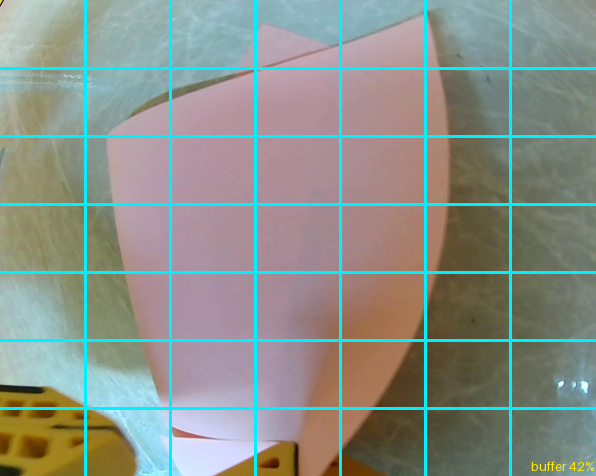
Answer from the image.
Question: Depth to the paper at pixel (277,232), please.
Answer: about 8.0 cm

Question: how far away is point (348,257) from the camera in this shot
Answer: about 7.4 cm

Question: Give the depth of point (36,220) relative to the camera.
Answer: about 15.4 cm

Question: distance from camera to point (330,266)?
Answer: about 7.6 cm

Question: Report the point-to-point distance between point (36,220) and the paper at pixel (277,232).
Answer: about 15.8 cm

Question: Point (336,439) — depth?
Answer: about 8.1 cm

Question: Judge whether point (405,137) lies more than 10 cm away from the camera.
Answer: no

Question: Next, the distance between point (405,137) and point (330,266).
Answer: about 3.1 cm

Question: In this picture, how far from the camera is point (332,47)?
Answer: about 7.1 cm

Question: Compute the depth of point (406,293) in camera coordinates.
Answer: about 7.0 cm

